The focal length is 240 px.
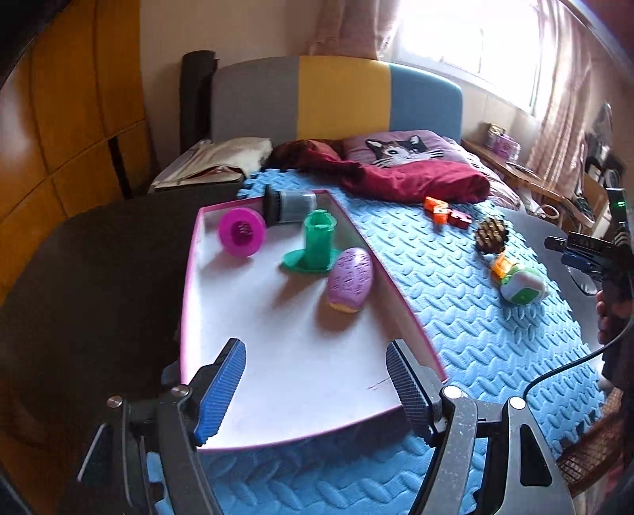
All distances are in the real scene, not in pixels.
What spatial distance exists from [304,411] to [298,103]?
1.014 m

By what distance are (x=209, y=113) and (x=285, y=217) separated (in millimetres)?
939

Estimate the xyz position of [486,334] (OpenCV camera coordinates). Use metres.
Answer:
(0.188, 0.064, 0.213)

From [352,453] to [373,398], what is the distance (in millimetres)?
48

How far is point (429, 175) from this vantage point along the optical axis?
40.9 centimetres

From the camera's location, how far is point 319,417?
0.160 metres

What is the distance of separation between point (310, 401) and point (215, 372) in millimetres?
109

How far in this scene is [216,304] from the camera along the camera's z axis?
0.229 metres

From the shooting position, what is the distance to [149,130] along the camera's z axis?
37.99 inches

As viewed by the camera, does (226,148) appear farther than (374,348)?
Yes

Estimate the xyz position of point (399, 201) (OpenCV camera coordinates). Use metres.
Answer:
(0.148, -0.131, 0.392)

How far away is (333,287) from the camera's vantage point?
8.74 inches

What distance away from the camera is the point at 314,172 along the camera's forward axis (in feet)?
1.524

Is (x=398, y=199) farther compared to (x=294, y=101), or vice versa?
(x=294, y=101)

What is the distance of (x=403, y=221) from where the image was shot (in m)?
0.354

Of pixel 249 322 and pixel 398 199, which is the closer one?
pixel 249 322

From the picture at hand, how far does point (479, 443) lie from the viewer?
5.25 inches

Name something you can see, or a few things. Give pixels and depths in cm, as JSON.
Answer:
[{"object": "magenta disc", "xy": [242, 233], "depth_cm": 27.5}, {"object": "blue foam mat", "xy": [456, 301], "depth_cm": 24.6}, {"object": "grey cylinder", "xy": [291, 206], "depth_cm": 29.8}, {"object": "pink-rimmed white tray", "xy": [277, 365], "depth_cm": 18.9}]
